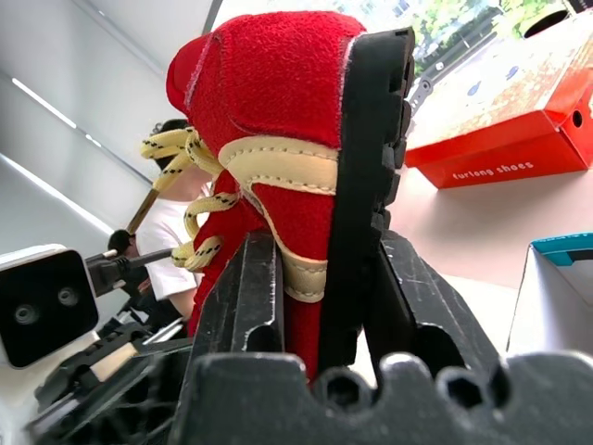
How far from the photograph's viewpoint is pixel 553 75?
0.307 m

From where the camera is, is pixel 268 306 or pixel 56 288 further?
pixel 56 288

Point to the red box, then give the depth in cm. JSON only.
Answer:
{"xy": [519, 139], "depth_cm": 33.0}

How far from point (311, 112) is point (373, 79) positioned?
0.013 metres

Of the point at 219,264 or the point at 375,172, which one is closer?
the point at 375,172

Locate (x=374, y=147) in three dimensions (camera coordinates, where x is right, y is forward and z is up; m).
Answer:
(0.015, 0.070, 0.014)

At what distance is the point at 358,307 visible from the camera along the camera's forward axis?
3.15 inches

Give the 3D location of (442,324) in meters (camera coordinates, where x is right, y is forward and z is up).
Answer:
(0.025, 0.061, -0.017)

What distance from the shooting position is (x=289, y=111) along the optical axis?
7.2 centimetres

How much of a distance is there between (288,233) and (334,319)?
23 millimetres

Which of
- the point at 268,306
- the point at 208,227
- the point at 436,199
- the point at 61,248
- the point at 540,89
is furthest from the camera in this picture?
the point at 436,199

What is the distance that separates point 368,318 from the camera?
81 millimetres

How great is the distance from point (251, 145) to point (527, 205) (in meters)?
0.351

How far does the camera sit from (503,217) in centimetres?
35.8

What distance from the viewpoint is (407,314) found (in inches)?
2.49

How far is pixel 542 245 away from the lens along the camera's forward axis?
0.211 metres

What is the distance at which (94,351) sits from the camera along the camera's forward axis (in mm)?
158

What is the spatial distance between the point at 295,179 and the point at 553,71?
0.347 m
